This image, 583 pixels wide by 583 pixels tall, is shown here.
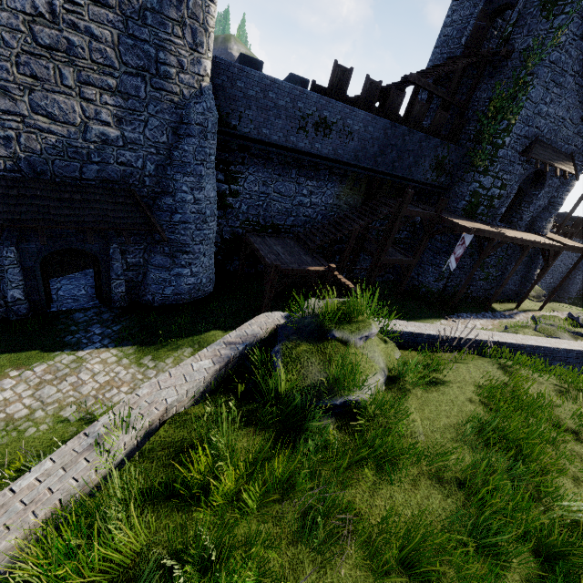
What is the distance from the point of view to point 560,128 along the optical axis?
19.0 m

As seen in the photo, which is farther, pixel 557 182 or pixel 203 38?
pixel 557 182

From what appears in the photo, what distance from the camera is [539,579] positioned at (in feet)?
10.8

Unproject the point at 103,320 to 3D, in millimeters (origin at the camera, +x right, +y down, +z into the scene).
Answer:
(-7860, 1199, 12180)

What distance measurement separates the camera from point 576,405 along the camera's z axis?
22.3 ft

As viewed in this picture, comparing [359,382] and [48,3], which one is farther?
[48,3]

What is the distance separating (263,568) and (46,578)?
1.89 metres

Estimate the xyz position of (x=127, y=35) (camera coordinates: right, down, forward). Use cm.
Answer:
(-508, -792, 900)

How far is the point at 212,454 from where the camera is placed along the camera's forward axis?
3732mm

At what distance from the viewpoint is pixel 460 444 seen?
4.86 metres

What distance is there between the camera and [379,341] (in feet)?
20.5

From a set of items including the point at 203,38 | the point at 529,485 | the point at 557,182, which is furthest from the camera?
the point at 557,182

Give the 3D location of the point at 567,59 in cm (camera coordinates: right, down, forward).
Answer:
(1552, -1306, 1642)

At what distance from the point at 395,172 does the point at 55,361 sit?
19.7 m

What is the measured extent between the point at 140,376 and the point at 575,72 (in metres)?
27.9

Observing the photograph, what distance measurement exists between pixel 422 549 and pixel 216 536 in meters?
2.30

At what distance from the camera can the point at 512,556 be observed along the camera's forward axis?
3564 mm

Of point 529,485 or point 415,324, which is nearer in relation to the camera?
point 529,485

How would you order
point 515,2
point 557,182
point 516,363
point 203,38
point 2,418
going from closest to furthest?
point 516,363 < point 2,418 < point 203,38 < point 515,2 < point 557,182

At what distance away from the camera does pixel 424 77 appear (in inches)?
691

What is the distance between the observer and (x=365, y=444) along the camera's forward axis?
12.9 ft

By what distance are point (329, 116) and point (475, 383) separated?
14.0 meters

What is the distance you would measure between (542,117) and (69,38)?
2411cm
